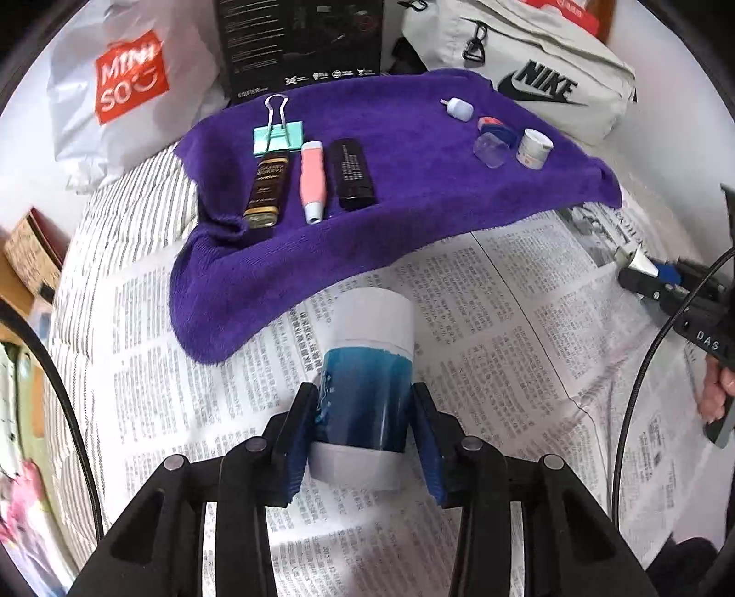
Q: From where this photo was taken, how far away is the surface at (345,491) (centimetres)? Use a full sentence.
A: Looking through the camera, the surface at (345,491) is about 10.4 cm away.
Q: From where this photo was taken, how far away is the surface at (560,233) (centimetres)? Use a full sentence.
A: Looking through the camera, the surface at (560,233) is about 17.5 cm away.
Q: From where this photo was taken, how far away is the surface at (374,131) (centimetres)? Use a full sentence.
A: Looking through the camera, the surface at (374,131) is about 21.3 cm away.
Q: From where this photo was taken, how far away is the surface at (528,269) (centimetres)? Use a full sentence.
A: Looking through the camera, the surface at (528,269) is about 15.7 cm away.
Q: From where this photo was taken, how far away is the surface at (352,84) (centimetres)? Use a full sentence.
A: Looking through the camera, the surface at (352,84) is about 21.6 cm away.
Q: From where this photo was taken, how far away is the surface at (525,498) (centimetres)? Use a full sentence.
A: Looking through the camera, the surface at (525,498) is about 6.1 cm away.
